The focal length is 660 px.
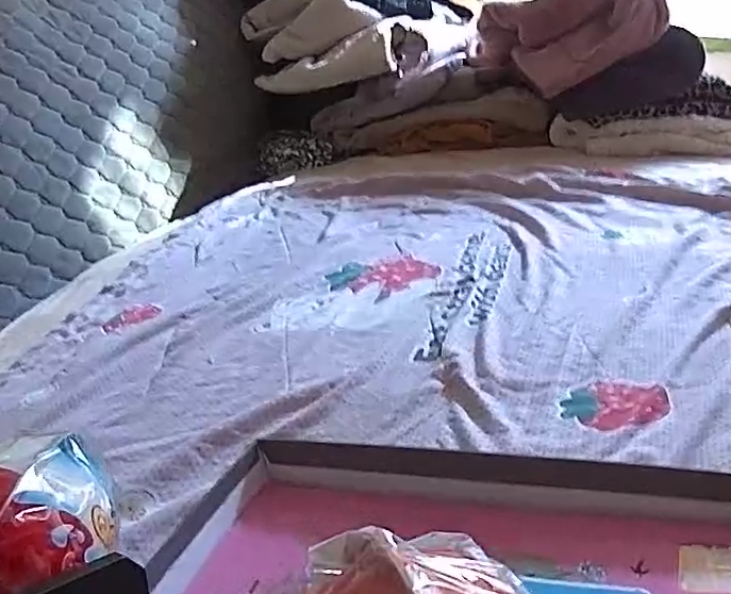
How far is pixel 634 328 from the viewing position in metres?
0.477

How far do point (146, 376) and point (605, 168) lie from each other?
73.3 centimetres

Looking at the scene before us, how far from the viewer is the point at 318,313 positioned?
581 millimetres

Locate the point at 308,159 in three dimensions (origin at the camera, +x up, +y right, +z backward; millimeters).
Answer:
(289, -120, -1337)

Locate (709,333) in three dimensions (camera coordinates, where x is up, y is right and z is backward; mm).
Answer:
(-17, 260, -450)

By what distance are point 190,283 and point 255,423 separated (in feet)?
1.088

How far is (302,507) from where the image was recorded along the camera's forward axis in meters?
0.351

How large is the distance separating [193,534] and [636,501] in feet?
0.755

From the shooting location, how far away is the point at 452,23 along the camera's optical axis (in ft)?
4.620

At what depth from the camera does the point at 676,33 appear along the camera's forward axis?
3.384 feet

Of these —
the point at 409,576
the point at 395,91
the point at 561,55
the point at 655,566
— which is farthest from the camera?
the point at 395,91

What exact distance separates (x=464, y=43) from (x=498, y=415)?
45.71 inches

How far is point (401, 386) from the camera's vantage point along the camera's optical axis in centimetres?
45.7

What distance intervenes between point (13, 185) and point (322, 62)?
0.647 metres

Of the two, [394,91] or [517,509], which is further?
[394,91]

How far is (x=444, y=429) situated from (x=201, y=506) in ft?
0.526

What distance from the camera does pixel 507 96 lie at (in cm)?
122.4

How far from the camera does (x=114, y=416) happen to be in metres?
0.485

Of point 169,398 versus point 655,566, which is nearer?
point 655,566

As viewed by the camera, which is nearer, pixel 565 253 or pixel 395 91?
pixel 565 253

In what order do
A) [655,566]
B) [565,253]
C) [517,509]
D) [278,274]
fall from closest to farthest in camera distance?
[655,566]
[517,509]
[565,253]
[278,274]

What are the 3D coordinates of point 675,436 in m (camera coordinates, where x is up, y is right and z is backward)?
(-0.078, 0.186, -0.355)

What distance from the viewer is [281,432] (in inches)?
16.79
